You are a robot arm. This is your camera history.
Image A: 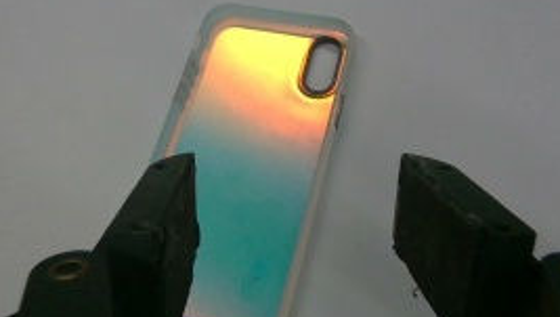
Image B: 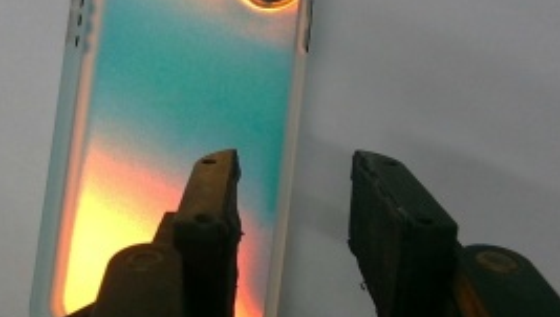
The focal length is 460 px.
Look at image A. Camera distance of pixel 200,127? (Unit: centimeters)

roughly 20.7 cm

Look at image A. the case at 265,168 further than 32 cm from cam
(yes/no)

no

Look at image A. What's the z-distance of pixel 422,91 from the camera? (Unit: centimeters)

roughly 20.2 cm

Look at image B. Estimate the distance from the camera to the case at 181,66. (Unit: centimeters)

roughly 14.0 cm

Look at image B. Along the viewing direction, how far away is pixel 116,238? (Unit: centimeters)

roughly 13.9 cm

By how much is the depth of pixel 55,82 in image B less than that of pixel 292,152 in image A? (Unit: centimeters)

5.5 cm

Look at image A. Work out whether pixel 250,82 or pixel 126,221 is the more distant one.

pixel 250,82

